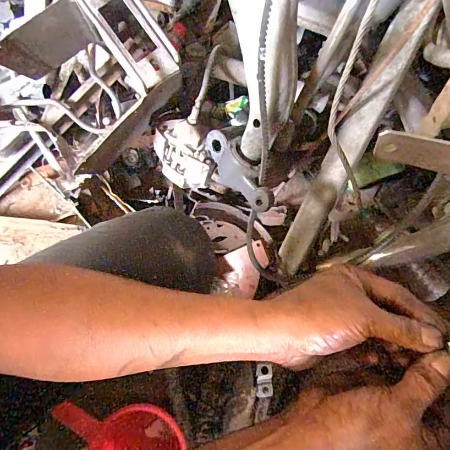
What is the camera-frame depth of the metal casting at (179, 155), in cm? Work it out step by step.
Edge pixels: (168, 120), (196, 190)
Real size across the line of sight ~ 13.6 cm
Apparent size = sqrt((196 - 168)**2 + (190 - 120)**2) = 75 px
Focal length ~ 360 px
Depth = focal length * real size / apparent size = 360 * 13.6 / 75 = 65.3 cm
